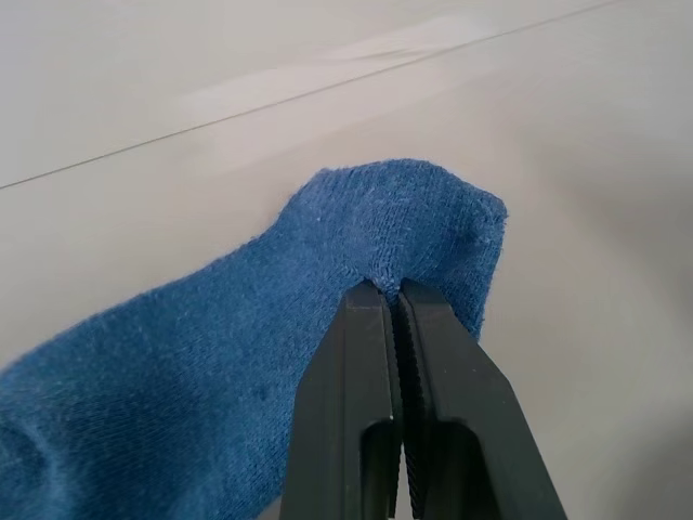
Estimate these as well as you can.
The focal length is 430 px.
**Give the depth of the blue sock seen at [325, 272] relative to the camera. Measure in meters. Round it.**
Looks like 0.11 meters.

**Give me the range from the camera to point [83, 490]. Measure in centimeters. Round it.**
Its depth is about 8 centimeters.

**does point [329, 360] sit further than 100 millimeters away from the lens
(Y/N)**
N.

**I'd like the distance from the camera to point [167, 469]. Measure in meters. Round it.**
0.09 meters.

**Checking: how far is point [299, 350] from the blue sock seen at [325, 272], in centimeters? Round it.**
The distance is about 2 centimeters.

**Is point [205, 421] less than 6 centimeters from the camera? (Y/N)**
N.

